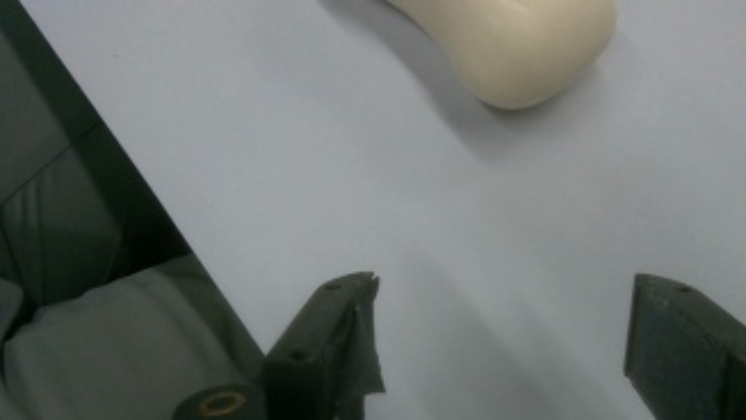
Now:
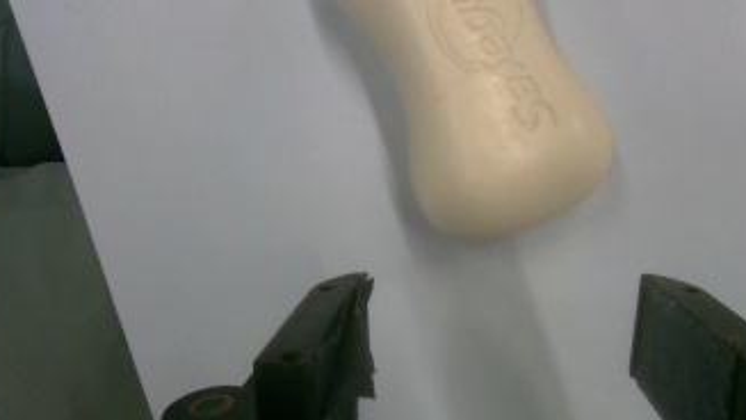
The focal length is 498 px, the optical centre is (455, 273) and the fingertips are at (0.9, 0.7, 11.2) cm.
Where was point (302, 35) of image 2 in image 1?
[316, 20]
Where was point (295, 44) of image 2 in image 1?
[313, 28]
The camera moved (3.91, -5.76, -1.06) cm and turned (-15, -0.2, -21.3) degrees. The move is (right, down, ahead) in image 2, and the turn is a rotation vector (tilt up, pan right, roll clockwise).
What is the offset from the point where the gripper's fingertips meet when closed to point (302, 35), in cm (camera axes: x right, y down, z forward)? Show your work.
Same point in image 1: (316, 20)
Lens distortion: small
Corrected for the turn = (316, 20) rotated by (15, 0.2, 21.3) degrees = (439, -215)
Disparity in y = -215 - 35 = -250 px
Pixels from centre = -215 - 273 = -488 px
Depth = (focal length · move down - pixels from centre · move ahead) / disparity = (498 · (-5.76) - (-488) · (-1.06)) / (-250) = (-2868.48 - 517.28) / (-250) = -3385.76 / (-250) = 13.5 cm
Right of the camera = (x - centre x) · depth / focal length = (302 - 455) · 13.5 / 498 = -4.1 cm
Down from the camera = (y - centre y) · depth / focal length = (35 - 273) · 13.5 / 498 = -6.5 cm
From the fingertips = (right, down, depth) - fingertips = (-4.1, -6.5, 13.5) - (0.9, 0.7, 11.2) = (-5.0, -7.2, 2.3) cm
Between the fingers? no
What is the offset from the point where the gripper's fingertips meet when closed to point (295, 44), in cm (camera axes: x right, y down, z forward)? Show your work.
Same point in image 1: (313, 28)
Lens distortion: small
Corrected for the turn = (313, 28) rotated by (15, 0.2, 21.3) degrees = (432, -206)
Disparity in y = -206 - 44 = -250 px
Pixels from centre = -206 - 273 = -479 px
Depth = (focal length · move down - pixels from centre · move ahead) / disparity = (498 · (-5.76) - (-479) · (-1.06)) / (-250) = (-2868.48 - 507.74) / (-250) = -3376.22 / (-250) = 13.5 cm
Right of the camera = (x - centre x) · depth / focal length = (295 - 455) · 13.5 / 498 = -4.3 cm
Down from the camera = (y - centre y) · depth / focal length = (44 - 273) · 13.5 / 498 = -6.2 cm
From the fingertips = (right, down, depth) - fingertips = (-4.3, -6.2, 13.5) - (0.9, 0.7, 11.2) = (-5.2, -6.9, 2.3) cm
Between the fingers? no
